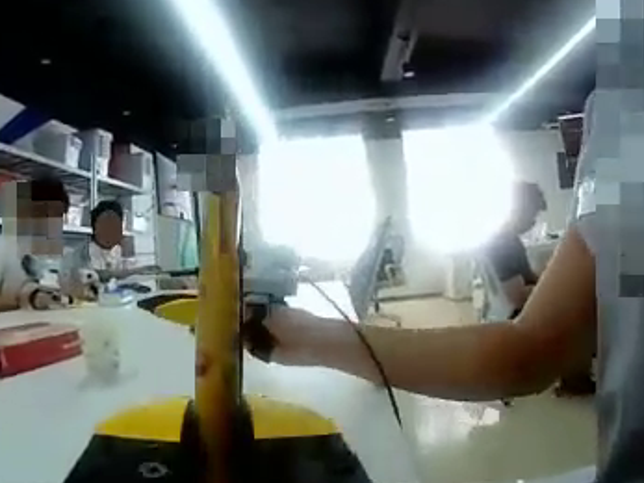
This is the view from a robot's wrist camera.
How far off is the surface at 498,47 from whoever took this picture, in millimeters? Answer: 3641 millimeters
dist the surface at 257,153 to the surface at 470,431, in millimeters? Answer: 4582 millimeters
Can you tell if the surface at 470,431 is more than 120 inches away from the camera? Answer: no
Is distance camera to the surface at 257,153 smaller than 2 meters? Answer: no
